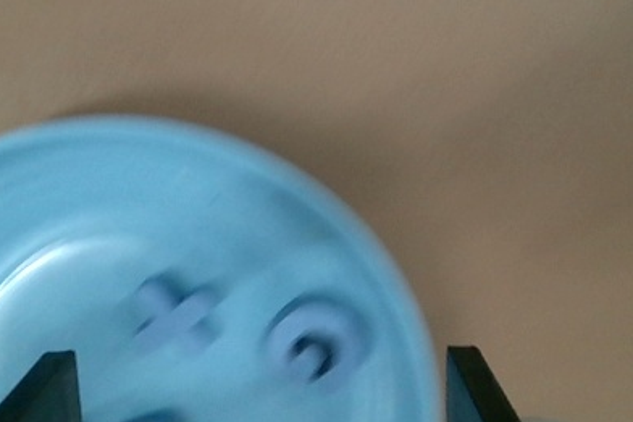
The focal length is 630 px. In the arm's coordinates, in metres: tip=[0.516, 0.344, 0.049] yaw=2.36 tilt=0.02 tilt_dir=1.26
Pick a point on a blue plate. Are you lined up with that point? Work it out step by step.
Blue plate: pixel (244, 330)
Where the gripper would land: (268, 293)
Offset right in the picture ~ -0.008 m
Offset up in the picture ~ -0.013 m
Picture right, in the arm's axes = (cos(yaw), sin(yaw)) = (cos(2.36), sin(2.36)) = (-0.710, 0.704)
Picture up, in the arm's axes = (-sin(yaw), cos(yaw)) = (-0.704, -0.710)
Move = offset right * picture right + offset up * picture up = -0.008 * (-0.710, 0.704) + (-0.013) * (-0.704, -0.710) = (0.015, 0.004) m
New position = tip + move = (0.516, 0.344) + (0.015, 0.004) = (0.531, 0.348) m
Distance to move = sqrt(0.015**2 + 0.004**2) = 0.016 m
Lined up (within 0.02 m)? 0.016 < 0.02, so yes
